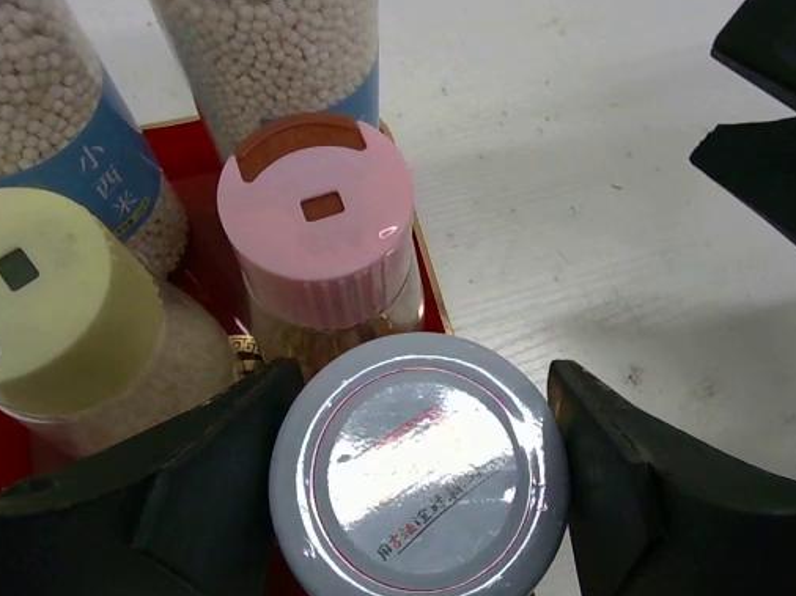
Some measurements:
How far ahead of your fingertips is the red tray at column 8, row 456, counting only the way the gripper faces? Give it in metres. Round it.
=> 0.01 metres
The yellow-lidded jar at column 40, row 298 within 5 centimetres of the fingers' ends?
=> no
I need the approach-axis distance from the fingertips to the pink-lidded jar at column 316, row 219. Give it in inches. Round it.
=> 1 inch
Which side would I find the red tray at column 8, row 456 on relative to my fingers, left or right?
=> left
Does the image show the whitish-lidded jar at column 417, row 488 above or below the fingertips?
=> below
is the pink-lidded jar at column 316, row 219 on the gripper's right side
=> no
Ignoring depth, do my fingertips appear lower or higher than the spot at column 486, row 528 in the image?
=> higher
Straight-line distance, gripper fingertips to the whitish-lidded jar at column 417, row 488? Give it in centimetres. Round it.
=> 3 centimetres
